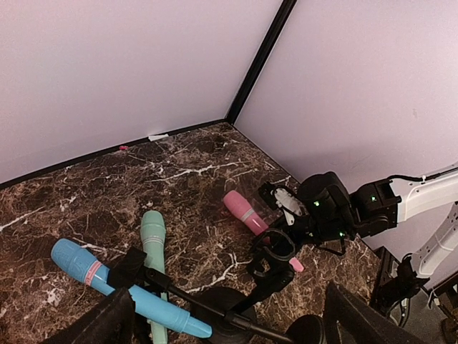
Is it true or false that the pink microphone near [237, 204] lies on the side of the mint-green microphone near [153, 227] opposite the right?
false

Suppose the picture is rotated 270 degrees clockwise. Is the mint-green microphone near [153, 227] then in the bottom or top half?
bottom

